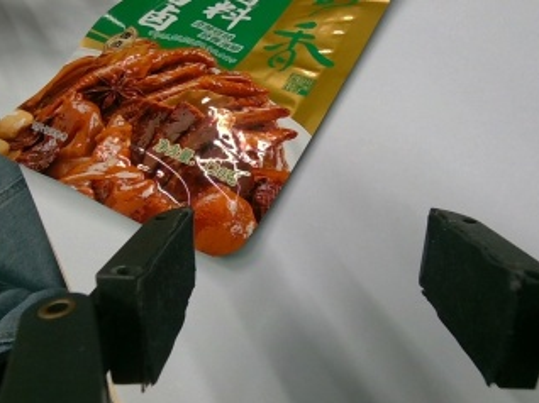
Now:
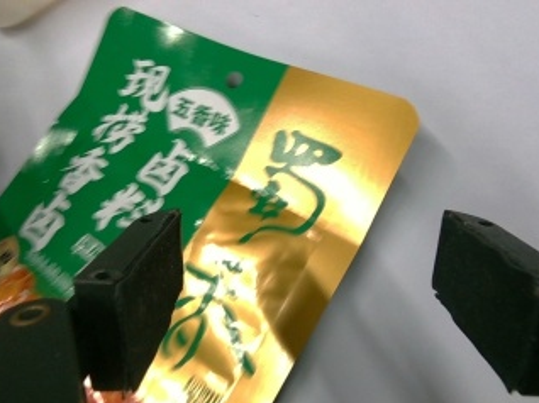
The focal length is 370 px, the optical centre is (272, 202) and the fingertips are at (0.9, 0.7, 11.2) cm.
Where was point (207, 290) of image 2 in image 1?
[293, 38]
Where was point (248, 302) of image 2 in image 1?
[322, 38]
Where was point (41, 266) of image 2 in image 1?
[163, 37]
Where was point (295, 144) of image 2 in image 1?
out of view
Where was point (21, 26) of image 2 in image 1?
out of view
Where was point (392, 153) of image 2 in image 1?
out of view
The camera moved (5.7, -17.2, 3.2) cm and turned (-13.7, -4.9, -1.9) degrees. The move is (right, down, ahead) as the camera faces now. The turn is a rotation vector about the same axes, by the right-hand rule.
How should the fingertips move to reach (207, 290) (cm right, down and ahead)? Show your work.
In image 1: (293, 38)
Lens distortion: small
Corrected for the turn = (293, 38) rotated by (13.7, 4.9, 1.9) degrees = (339, -84)
Shift in y = -84 - 290 = -374 px
Pixels from centre = -84 - 202 = -286 px
Depth = (focal length * move down - pixels from centre * move ahead) / shift = (370 * (-17.2) - (-286) * 3.2) / (-374) = (-6364 - (-915.2)) / (-374) = -5448.8 / (-374) = 14.6 cm
Right of the camera = (x - centre x) * depth / focal length = (207 - 272) * 14.6 / 370 = -2.6 cm
Down from the camera = (y - centre y) * depth / focal length = (290 - 202) * 14.6 / 370 = 3.5 cm
From the fingertips = (right, down, depth) - fingertips = (-2.6, 3.5, 14.6) - (0.9, 0.7, 11.2) = (-3.5, 2.8, 3.4) cm
Would closing now pinch that exact spot? no
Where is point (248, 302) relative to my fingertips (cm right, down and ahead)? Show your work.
In image 1: (322, 38)
Lens distortion: small
Corrected for the turn = (322, 38) rotated by (13.7, 4.9, 1.9) degrees = (373, -85)
Shift in y = -85 - 302 = -387 px
Pixels from centre = -85 - 202 = -287 px
Depth = (focal length * move down - pixels from centre * move ahead) / shift = (370 * (-17.2) - (-287) * 3.2) / (-387) = (-6364 - (-918.4)) / (-387) = -5445.6 / (-387) = 14.1 cm
Right of the camera = (x - centre x) * depth / focal length = (248 - 272) * 14.1 / 370 = -0.9 cm
Down from the camera = (y - centre y) * depth / focal length = (302 - 202) * 14.1 / 370 = 3.8 cm
From the fingertips = (right, down, depth) - fingertips = (-0.9, 3.8, 14.1) - (0.9, 0.7, 11.2) = (-1.8, 3.1, 2.9) cm
Would closing now pinch that exact spot? no
